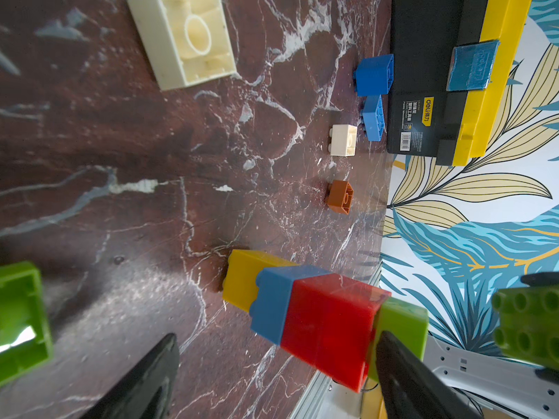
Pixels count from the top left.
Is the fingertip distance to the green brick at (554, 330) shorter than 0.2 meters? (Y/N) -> Y
